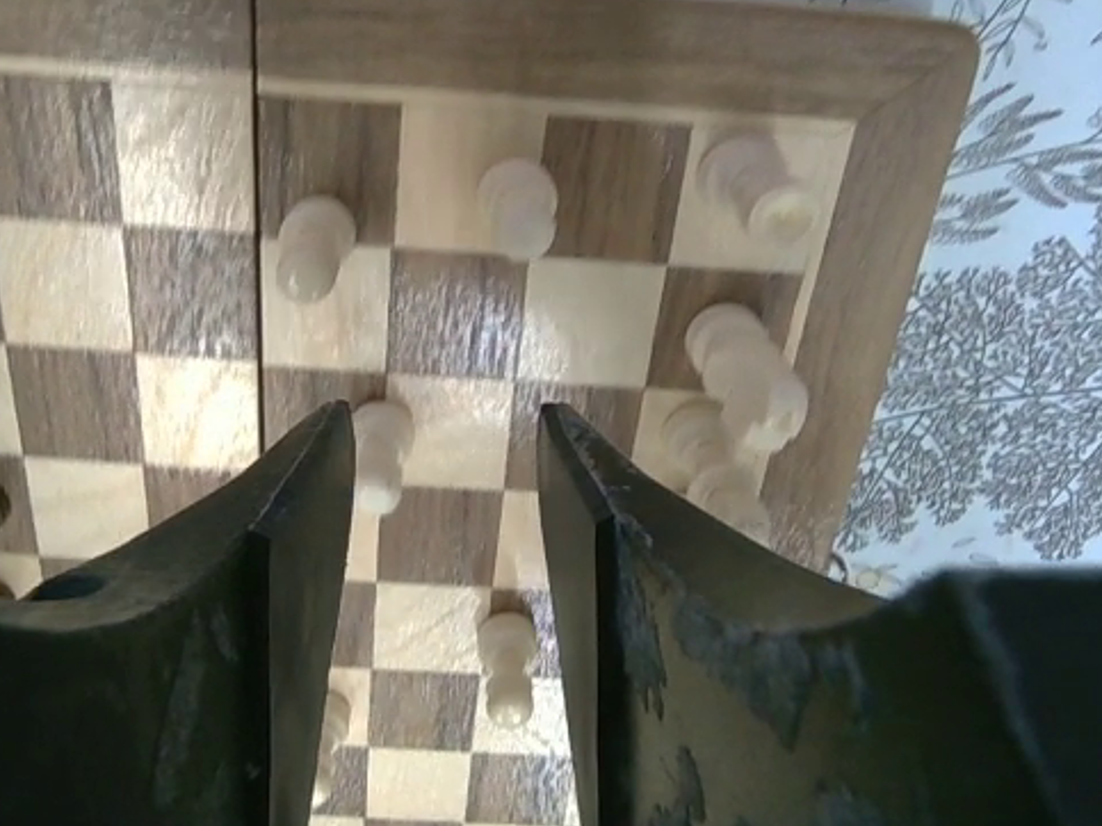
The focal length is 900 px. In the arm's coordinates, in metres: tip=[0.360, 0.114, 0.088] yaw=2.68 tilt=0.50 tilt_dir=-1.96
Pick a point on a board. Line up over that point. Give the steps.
Board: pixel (144, 108)
Going straight down, the gripper lands at: (450, 314)
Offset right in the image ≈ -0.062 m
Offset up in the image ≈ 0.045 m
Image right, in the arm's axes = (cos(yaw), sin(yaw)) = (cos(2.68), sin(2.68)) = (-0.895, 0.445)
Image up, in the arm's axes = (-sin(yaw), cos(yaw)) = (-0.445, -0.895)
Move = offset right × image right + offset up × image up = -0.062 × (-0.895, 0.445) + 0.045 × (-0.445, -0.895) = (0.035, -0.068) m
New position = tip + move = (0.360, 0.114) + (0.035, -0.068) = (0.395, 0.046) m
Length of the move = √(0.035² + (-0.068)²) = 0.076 m
Lined up before the move (within 0.02 m)? 0.076 ≥ 0.02, so no
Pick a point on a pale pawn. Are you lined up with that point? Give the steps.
Pale pawn: pixel (509, 635)
Going straight down, the gripper lands at: (450, 314)
Offset right in the image ≈ 0.014 m
Offset up in the image ≈ -0.089 m
Image right, in the arm's axes = (cos(yaw), sin(yaw)) = (cos(2.68), sin(2.68)) = (-0.895, 0.445)
Image up, in the arm's axes = (-sin(yaw), cos(yaw)) = (-0.445, -0.895)
Move = offset right × image right + offset up × image up = 0.014 × (-0.895, 0.445) + (-0.089) × (-0.445, -0.895) = (0.027, 0.086) m
New position = tip + move = (0.360, 0.114) + (0.027, 0.086) = (0.387, 0.200) m
Length of the move = √(0.027² + 0.086²) = 0.090 m
Lined up (within 0.02 m)? 0.090 ≥ 0.02, so no
